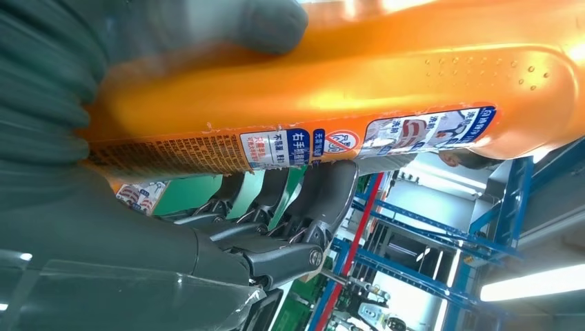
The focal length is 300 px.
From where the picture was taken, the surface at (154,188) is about 29.3 cm away.
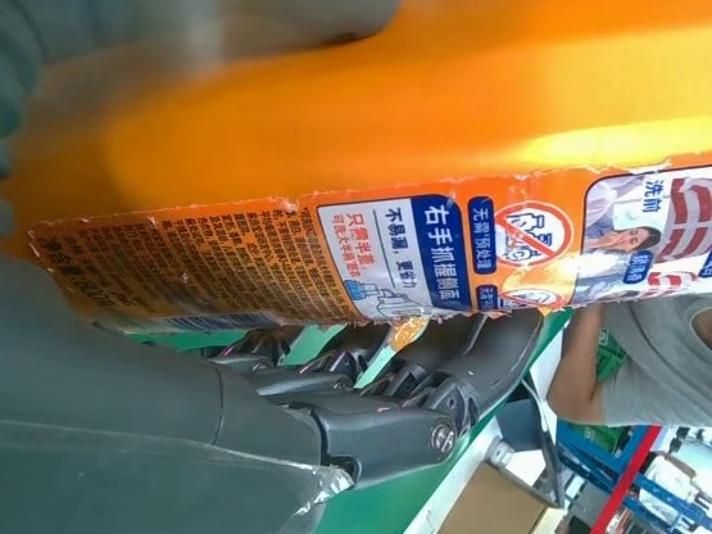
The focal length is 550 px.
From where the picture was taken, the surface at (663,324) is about 80.0 cm away.
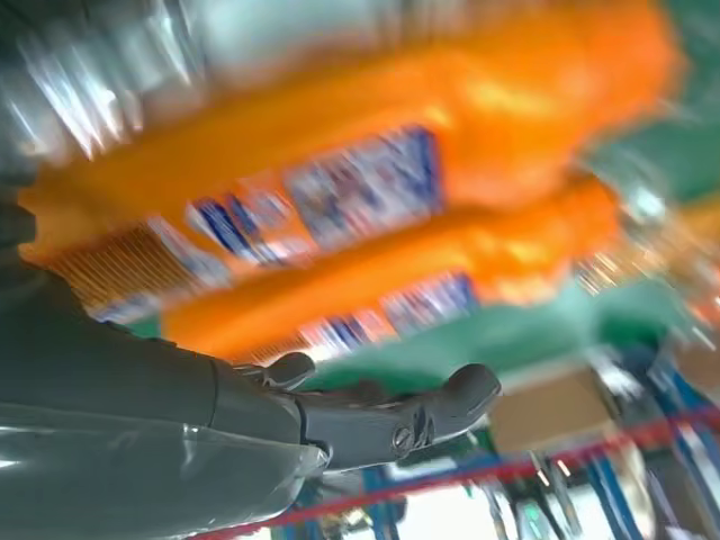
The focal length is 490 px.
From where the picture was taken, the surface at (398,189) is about 17.8 cm away.
